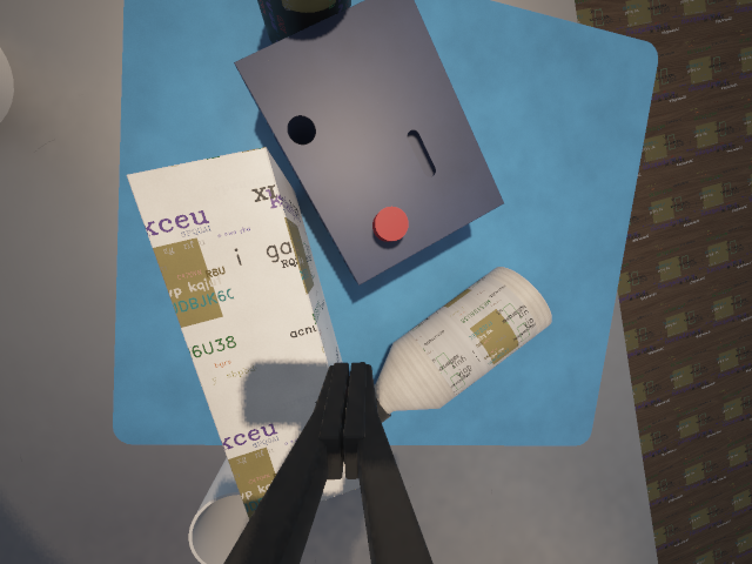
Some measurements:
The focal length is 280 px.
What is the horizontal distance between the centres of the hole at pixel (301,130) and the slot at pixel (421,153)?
around 8 cm

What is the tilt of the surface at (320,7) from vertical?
around 0°

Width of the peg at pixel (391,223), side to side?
around 2 cm

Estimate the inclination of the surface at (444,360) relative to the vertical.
around 69°

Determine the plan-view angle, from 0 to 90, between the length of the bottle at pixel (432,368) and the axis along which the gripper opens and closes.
around 34°

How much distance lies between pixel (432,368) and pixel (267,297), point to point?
around 13 cm

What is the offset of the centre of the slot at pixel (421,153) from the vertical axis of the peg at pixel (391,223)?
around 6 cm

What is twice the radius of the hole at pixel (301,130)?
around 2 cm

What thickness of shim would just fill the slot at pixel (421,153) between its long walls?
around 1 cm

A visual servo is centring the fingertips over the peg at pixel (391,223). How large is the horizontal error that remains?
around 8 cm

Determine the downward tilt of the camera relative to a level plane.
around 80°

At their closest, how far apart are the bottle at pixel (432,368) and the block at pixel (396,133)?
around 5 cm

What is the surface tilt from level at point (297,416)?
around 0°

